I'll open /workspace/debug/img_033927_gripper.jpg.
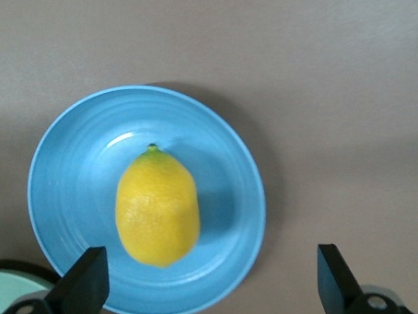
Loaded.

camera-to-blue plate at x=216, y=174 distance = 29 centimetres
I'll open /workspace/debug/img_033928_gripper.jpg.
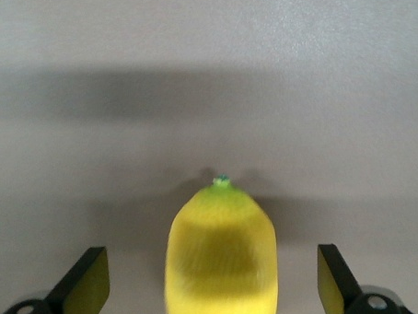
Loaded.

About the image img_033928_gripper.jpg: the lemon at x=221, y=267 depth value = 16 centimetres
